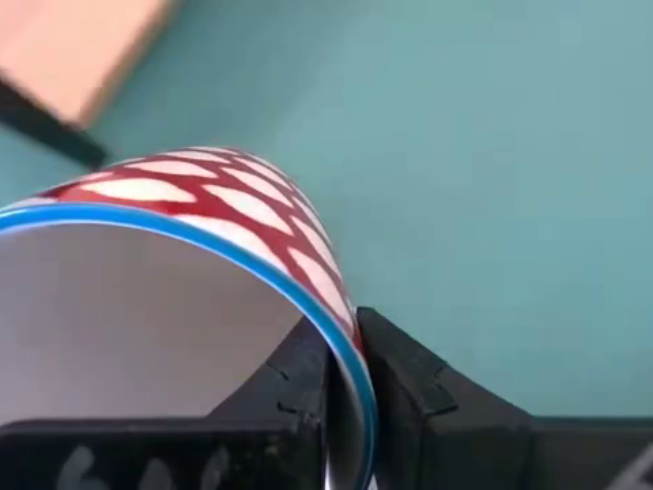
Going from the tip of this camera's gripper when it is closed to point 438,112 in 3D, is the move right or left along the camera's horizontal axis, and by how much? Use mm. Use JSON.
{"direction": "right", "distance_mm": 50}

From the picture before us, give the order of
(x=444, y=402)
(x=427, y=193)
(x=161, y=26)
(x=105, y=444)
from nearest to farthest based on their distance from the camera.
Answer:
1. (x=105, y=444)
2. (x=444, y=402)
3. (x=161, y=26)
4. (x=427, y=193)

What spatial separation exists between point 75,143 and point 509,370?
22.0 centimetres

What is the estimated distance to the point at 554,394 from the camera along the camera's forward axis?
22.8 centimetres

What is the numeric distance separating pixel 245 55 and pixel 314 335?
0.151m

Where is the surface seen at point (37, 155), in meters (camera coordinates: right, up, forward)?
(-0.120, 0.037, 0.175)

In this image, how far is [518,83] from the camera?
0.739 ft

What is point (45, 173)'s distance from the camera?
176 millimetres

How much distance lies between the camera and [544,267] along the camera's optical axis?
0.227 meters

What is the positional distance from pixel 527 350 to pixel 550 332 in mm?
16

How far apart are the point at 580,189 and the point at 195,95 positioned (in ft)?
0.642

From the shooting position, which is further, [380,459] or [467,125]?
[467,125]

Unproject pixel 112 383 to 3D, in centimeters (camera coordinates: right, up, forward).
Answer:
(-5.4, -3.5, 10.8)

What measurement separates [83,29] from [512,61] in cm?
19.3

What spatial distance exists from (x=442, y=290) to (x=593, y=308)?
0.086m

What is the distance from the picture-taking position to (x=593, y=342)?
0.768ft

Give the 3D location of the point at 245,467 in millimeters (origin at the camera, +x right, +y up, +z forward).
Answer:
(-7, -18, 36)

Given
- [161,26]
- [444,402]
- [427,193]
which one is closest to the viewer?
[444,402]

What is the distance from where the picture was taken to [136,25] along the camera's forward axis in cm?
15.3

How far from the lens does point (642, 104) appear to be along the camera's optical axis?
0.243 meters

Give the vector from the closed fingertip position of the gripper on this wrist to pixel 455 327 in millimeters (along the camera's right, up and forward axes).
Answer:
(58, -20, 106)

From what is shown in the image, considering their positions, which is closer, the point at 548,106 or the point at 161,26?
the point at 161,26

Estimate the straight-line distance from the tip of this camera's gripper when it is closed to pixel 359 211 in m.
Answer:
0.102

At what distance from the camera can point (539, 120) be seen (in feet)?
0.747

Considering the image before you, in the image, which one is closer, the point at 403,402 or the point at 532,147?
the point at 403,402

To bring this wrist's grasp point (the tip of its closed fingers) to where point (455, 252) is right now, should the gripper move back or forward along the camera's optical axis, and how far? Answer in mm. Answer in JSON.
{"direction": "forward", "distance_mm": 106}

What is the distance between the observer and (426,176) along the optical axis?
21.3 centimetres
